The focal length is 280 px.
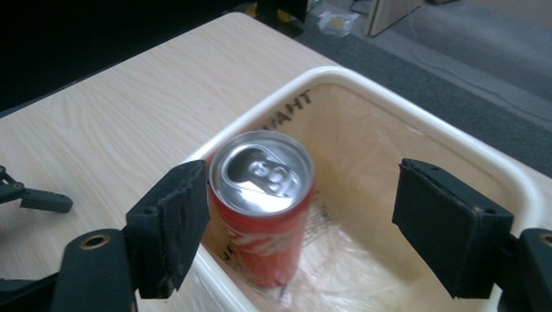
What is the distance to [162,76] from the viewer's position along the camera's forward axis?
0.432 m

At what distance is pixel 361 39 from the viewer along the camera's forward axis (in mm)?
1599

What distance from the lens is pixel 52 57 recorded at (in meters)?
0.697

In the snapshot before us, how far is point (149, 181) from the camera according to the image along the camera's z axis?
32.3 cm

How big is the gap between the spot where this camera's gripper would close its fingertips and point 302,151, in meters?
0.045

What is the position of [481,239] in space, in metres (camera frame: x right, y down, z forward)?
(0.047, 0.019, 0.064)

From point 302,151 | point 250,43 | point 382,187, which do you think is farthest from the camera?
point 250,43

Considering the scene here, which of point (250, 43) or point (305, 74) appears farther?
point (250, 43)

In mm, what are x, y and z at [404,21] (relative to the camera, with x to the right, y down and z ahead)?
(785, -820, 1714)

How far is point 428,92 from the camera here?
1350 mm

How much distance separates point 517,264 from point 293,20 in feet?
5.639

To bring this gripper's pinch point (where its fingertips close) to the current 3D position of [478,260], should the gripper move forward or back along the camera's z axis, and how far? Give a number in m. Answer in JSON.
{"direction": "back", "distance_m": 0.047}

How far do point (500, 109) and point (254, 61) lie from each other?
53.23 inches

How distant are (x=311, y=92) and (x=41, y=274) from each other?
0.299 meters

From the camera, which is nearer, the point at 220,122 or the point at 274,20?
the point at 220,122

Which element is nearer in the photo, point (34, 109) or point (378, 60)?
point (34, 109)

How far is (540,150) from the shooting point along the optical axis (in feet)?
3.787

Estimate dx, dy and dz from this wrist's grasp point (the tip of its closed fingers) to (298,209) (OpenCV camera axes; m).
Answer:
(0.003, 0.021, 0.029)

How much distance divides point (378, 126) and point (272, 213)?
0.378 feet

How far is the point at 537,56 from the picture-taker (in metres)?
1.511

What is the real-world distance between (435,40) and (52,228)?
6.188 feet

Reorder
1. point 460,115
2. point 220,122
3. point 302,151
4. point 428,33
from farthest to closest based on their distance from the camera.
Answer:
point 428,33, point 460,115, point 220,122, point 302,151

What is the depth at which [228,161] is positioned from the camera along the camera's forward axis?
0.155 metres

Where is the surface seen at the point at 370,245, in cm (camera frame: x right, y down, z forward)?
(9.1, 8.6, 27.0)

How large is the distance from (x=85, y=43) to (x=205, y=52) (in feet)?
1.575

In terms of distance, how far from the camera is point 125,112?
0.388 m

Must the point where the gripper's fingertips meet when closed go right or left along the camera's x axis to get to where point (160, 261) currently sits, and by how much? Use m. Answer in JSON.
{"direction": "left", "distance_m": 0.035}
